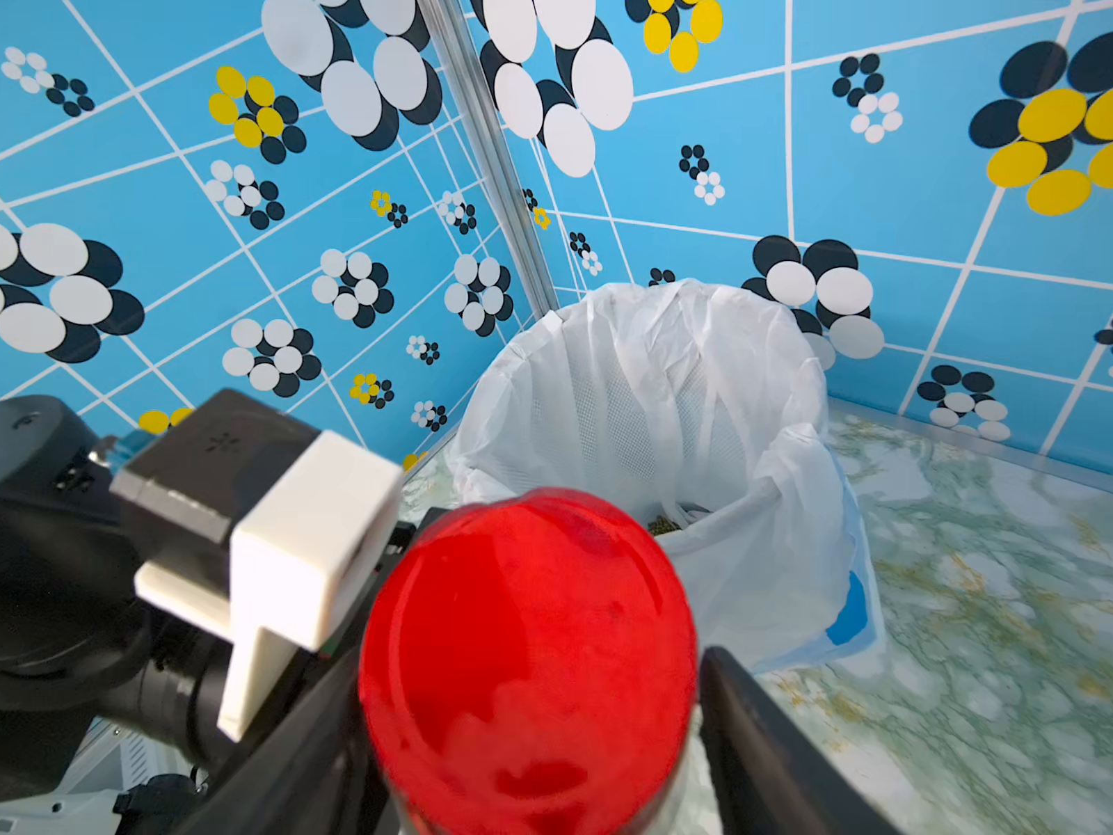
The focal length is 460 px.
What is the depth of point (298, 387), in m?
0.646
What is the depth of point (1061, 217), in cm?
36.2
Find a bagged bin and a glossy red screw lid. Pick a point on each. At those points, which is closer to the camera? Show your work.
Bagged bin: pixel (653, 401), depth ≈ 43.4 cm
Glossy red screw lid: pixel (528, 665), depth ≈ 7.4 cm
Depths: 7.4 < 43.4
Answer: glossy red screw lid
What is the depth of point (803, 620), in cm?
22.9
